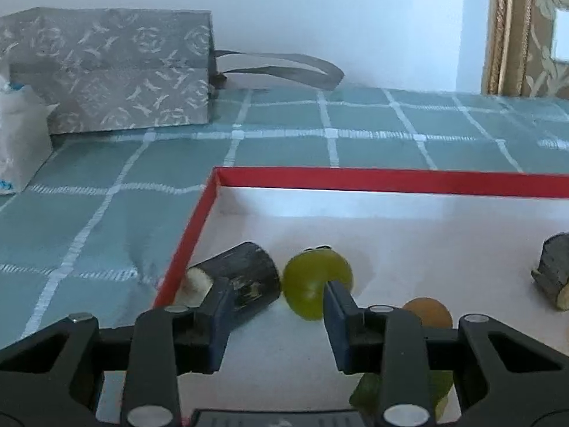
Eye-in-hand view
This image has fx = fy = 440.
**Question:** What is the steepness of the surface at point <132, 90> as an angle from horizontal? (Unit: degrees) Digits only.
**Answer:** 61

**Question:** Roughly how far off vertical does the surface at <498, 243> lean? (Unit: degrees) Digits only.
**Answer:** 88

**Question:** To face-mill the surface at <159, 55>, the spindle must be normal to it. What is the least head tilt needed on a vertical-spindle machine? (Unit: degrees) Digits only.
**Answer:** 87

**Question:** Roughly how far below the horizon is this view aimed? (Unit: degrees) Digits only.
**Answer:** 33

